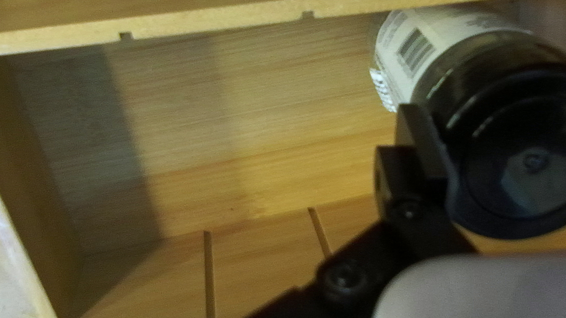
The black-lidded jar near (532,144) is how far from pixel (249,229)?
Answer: ~186 millimeters
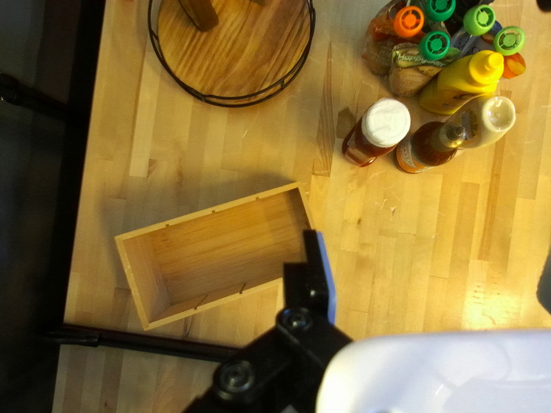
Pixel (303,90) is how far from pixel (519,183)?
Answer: ~356 millimeters
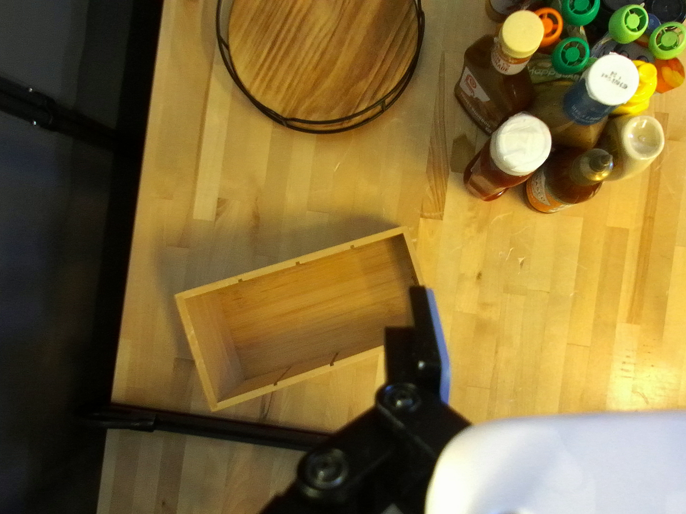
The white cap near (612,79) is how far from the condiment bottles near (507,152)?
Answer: ~102 millimeters
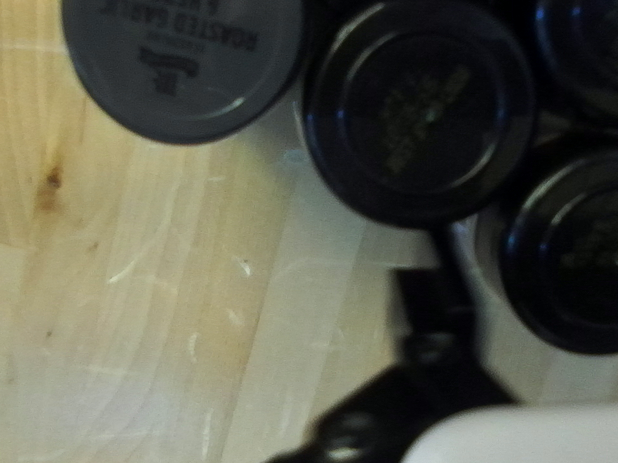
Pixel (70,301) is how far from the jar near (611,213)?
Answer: ~186 millimeters
